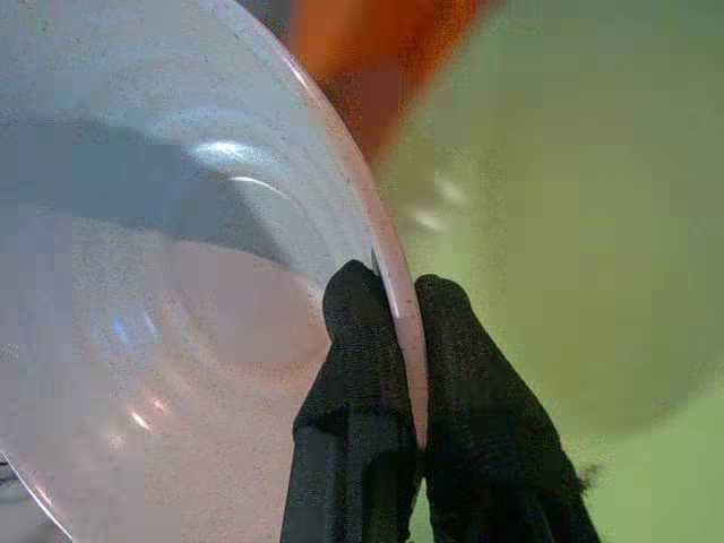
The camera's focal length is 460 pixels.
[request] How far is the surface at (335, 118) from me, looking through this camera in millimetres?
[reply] about 67 mm
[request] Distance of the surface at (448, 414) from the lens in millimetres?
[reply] about 63 mm
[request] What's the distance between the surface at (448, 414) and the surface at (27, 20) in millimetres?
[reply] about 131 mm
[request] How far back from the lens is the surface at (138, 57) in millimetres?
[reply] about 111 mm
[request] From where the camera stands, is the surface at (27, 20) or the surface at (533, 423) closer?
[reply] the surface at (533, 423)
